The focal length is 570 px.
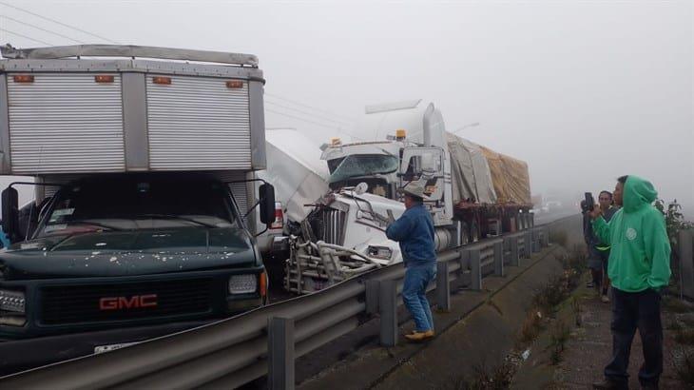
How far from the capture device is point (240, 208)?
7.20 meters

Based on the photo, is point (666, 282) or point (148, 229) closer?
point (666, 282)

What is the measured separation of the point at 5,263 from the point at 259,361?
6.86ft

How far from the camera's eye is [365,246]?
8.73 metres

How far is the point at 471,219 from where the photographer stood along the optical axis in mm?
17000

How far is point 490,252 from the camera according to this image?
33.6 feet

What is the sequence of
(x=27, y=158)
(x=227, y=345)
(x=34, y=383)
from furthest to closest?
(x=27, y=158), (x=227, y=345), (x=34, y=383)

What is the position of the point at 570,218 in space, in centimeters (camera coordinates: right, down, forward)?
(1229, 128, 3133)

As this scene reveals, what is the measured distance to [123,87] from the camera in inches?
229

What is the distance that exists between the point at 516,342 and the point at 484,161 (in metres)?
12.0

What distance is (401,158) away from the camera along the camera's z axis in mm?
12703

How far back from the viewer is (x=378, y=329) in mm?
6555

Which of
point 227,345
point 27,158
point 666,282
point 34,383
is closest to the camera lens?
point 34,383

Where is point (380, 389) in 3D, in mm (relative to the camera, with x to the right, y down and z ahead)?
(277, 1598, 4691)

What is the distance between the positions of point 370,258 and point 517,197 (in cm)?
1706

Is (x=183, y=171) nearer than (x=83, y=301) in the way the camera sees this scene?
No

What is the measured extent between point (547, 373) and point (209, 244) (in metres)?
3.41

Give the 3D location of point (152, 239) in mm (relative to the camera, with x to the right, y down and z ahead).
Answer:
(-1734, 394, 5090)

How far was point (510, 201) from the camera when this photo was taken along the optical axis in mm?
21703

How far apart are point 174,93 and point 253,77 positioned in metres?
0.88

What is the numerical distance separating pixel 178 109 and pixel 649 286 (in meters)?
4.74

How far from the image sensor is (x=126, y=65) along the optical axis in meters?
5.84

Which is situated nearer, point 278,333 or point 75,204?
point 278,333
